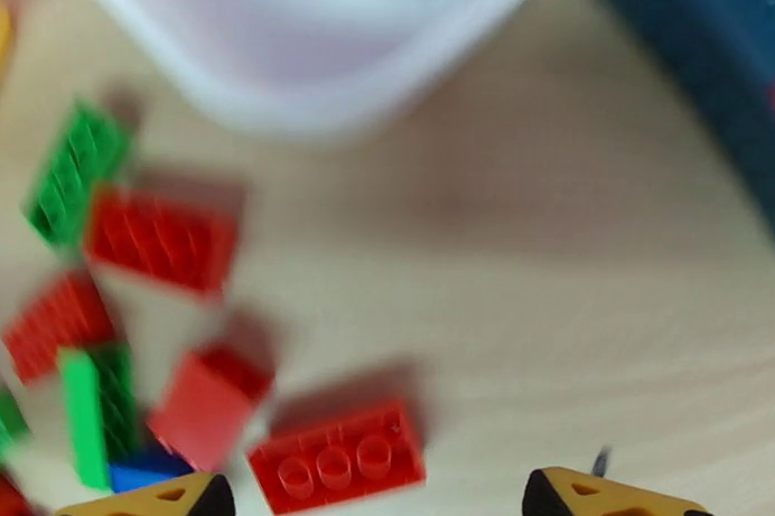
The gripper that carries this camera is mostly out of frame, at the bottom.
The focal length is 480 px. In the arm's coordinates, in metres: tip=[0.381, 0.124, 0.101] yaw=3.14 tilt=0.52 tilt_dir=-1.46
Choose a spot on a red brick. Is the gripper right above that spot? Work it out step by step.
Red brick: at (337, 458)
Where the gripper would land: (392, 411)
Gap right in the image ≈ -0.020 m
Gap up in the image ≈ -0.020 m
Image right, in the arm's axes = (cos(yaw), sin(yaw)) = (cos(3.14), sin(3.14)) = (-1.000, 0.002)
Image up, in the arm's axes = (-sin(yaw), cos(yaw)) = (-0.002, -1.000)
Move = gap right · image right + gap up · image up = -0.020 · (-1.000, 0.002) + (-0.020) · (-0.002, -1.000) = (0.020, 0.020) m
New position = tip + move = (0.381, 0.124) + (0.020, 0.020) = (0.401, 0.144) m
Distance to move = √(0.020² + 0.020²) = 0.028 m
Lined up (within 0.02 m)? 0.028 ≥ 0.02, so no
